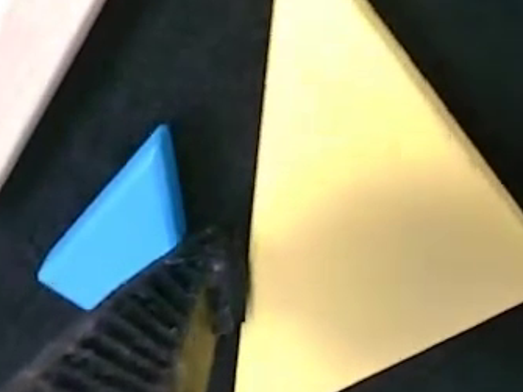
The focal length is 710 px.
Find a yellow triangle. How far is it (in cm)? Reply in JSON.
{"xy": [364, 238], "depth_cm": 11.5}
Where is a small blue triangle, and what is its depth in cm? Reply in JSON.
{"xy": [120, 222], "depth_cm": 12.0}
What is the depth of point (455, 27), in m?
0.102
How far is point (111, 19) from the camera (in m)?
0.104
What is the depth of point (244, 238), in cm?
12.1
